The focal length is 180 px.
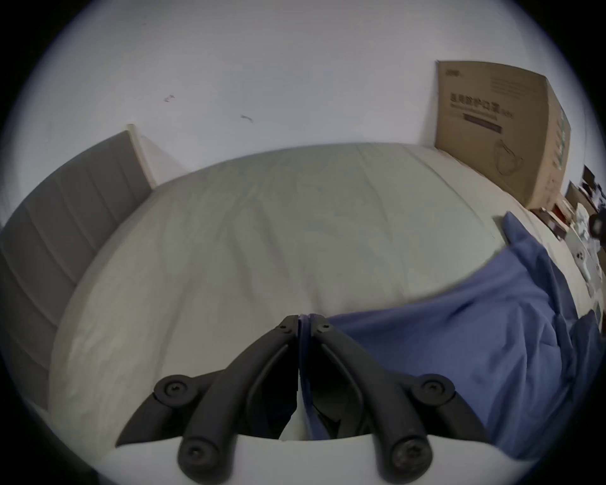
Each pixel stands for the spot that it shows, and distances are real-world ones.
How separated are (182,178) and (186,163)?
107mm

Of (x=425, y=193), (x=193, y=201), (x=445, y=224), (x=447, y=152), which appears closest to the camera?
(x=445, y=224)

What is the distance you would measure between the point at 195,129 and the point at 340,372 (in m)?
0.92

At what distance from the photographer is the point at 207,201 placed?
40.2cm

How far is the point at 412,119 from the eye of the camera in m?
0.62

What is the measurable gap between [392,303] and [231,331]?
16.9cm

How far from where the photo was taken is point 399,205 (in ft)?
0.97

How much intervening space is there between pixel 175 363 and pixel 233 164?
673 millimetres

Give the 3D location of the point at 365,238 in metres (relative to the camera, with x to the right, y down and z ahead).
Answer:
(0.087, -0.007, 0.241)

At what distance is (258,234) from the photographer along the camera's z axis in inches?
10.82

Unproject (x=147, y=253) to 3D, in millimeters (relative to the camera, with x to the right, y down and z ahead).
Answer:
(-320, 21, 278)

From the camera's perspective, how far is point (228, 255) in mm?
246

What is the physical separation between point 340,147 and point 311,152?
0.439 feet

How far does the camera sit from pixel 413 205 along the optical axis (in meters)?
0.29

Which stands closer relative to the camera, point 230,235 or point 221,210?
point 230,235

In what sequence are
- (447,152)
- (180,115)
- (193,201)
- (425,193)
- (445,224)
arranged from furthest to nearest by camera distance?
(447,152) > (180,115) > (193,201) > (425,193) > (445,224)

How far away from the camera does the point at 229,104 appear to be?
1.834 feet

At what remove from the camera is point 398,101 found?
57.2cm

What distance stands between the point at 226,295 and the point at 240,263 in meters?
0.05

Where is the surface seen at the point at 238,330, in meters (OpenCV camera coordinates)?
(-0.066, 0.089, 0.162)

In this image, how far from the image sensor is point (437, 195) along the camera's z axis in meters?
0.32

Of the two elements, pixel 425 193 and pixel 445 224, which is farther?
pixel 425 193

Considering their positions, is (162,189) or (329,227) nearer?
(329,227)
